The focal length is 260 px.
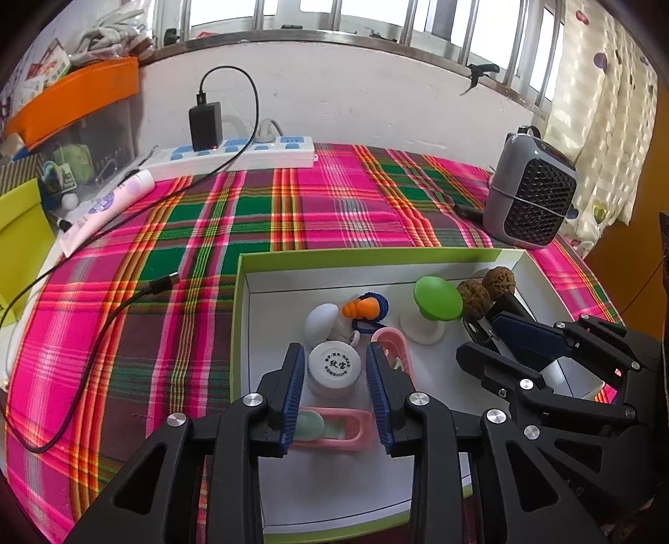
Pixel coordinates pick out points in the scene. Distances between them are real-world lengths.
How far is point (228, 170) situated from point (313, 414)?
0.313 meters

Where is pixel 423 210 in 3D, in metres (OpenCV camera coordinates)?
(0.103, -0.085, 0.277)

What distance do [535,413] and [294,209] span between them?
9.65 inches

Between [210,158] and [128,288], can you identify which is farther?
[210,158]

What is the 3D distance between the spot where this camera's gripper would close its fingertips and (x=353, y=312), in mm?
30

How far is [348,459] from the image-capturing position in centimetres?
10.7

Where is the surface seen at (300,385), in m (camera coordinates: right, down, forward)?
(-0.014, 0.041, 0.099)

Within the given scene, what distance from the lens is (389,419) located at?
0.071m

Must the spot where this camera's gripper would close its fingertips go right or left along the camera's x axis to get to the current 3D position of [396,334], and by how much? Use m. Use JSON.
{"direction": "right", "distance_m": 0.035}

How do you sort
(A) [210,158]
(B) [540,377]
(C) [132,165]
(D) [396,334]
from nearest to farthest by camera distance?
(B) [540,377]
(D) [396,334]
(A) [210,158]
(C) [132,165]

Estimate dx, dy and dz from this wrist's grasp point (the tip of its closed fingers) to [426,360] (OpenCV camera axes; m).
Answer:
(0.058, 0.013, 0.019)

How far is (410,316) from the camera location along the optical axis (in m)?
0.164

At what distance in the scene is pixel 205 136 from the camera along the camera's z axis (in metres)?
0.273

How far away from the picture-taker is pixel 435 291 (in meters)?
0.146

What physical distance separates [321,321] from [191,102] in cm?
48.9

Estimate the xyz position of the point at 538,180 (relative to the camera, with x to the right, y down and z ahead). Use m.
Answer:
(0.213, -0.109, 0.189)

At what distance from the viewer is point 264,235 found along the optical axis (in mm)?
212

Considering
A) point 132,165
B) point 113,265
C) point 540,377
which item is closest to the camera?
point 540,377

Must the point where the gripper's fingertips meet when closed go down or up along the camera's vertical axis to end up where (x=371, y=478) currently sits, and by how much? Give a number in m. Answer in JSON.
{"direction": "down", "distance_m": 0.061}

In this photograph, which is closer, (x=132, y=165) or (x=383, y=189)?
(x=383, y=189)

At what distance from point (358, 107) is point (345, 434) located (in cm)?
51.0

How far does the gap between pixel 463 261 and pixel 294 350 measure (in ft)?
0.487

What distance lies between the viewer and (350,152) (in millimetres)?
385

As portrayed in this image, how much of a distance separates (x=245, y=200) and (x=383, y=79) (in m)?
0.372

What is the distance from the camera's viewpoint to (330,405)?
0.411 ft

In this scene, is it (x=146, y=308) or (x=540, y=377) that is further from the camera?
(x=146, y=308)

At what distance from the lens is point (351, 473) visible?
10.1 centimetres
